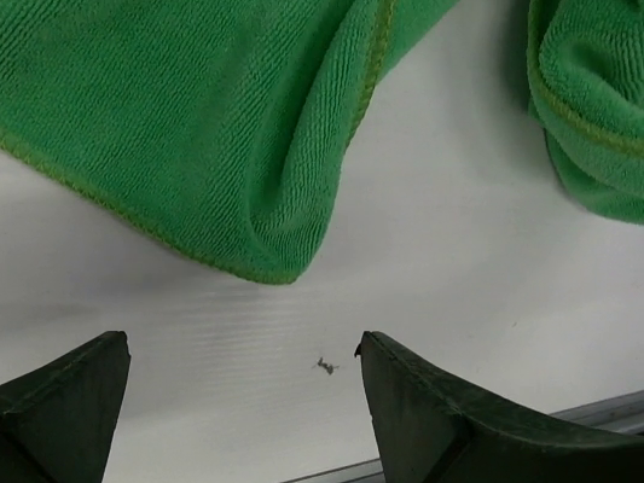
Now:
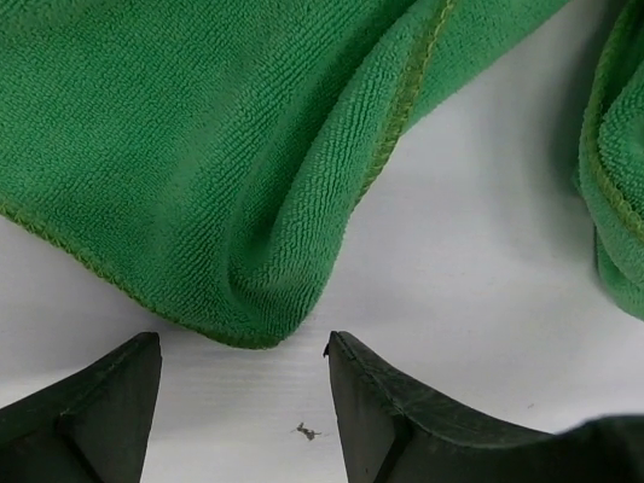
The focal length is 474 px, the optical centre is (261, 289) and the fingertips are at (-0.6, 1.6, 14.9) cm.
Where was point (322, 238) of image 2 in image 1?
[323, 177]
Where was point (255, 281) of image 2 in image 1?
[272, 223]
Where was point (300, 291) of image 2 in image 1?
[310, 228]
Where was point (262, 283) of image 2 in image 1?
[278, 223]
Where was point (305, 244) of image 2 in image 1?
[311, 182]
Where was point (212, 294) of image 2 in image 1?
[240, 232]
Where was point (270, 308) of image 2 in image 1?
[285, 247]
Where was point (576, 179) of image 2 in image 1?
[532, 106]
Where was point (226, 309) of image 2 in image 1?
[253, 247]
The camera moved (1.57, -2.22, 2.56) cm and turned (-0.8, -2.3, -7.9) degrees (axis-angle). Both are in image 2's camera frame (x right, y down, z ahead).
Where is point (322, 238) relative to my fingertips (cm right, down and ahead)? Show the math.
Same point in image 1: (323, 177)
Lens distortion: small
With the camera's turn undone = (323, 177) rotated by (0.8, 2.3, 7.9) degrees = (358, 180)
Parallax in y = 180 - 238 = -58 px
Pixels from centre = 180 - 289 = -109 px
Depth = (focal length · move down - pixels from centre · move ahead) / parallax = (474 · (-2.22) - (-109) · 2.56) / (-58) = (-1052.28 - (-279.04)) / (-58) = -773.24 / (-58) = 13.3 cm
Right of the camera = (x - centre x) · depth / focal length = (322 - 261) · 13.3 / 474 = 1.7 cm
Down from the camera = (y - centre y) · depth / focal length = (238 - 289) · 13.3 / 474 = -1.4 cm
From the fingertips = (right, down, depth) - fingertips = (1.7, -1.4, 13.3) - (-0.6, 1.6, 14.9) = (2.3, -3.0, -1.6) cm
Between the fingers? no
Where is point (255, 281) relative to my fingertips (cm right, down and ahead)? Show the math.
Same point in image 1: (272, 223)
Lens distortion: small
With the camera's turn undone = (272, 223) rotated by (0.8, 2.3, 7.9) degrees = (301, 220)
Parallax in y = 220 - 281 = -61 px
Pixels from centre = 220 - 289 = -69 px
Depth = (focal length · move down - pixels from centre · move ahead) / parallax = (474 · (-2.22) - (-69) · 2.56) / (-61) = (-1052.28 - (-176.64)) / (-61) = -875.64 / (-61) = 14.4 cm
Right of the camera = (x - centre x) · depth / focal length = (255 - 261) · 14.4 / 474 = -0.2 cm
Down from the camera = (y - centre y) · depth / focal length = (281 - 289) · 14.4 / 474 = -0.2 cm
From the fingertips = (right, down, depth) - fingertips = (-0.2, -0.2, 14.4) - (-0.6, 1.6, 14.9) = (0.4, -1.8, -0.5) cm
Between the fingers? maybe
